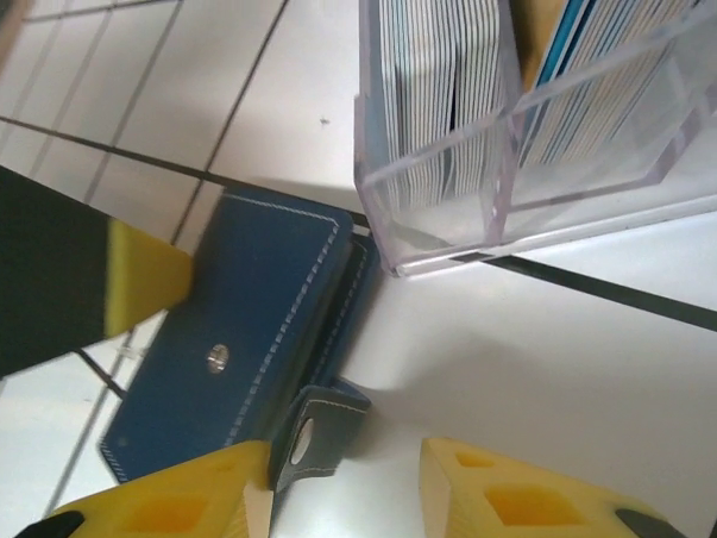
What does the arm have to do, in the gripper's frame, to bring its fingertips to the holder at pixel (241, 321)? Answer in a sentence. It's 3.0 cm left, 0.2 cm up and 5.1 cm forward.
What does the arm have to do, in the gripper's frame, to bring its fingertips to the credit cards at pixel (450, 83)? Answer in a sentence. It's 1.8 cm right, 6.8 cm up and 2.4 cm forward.
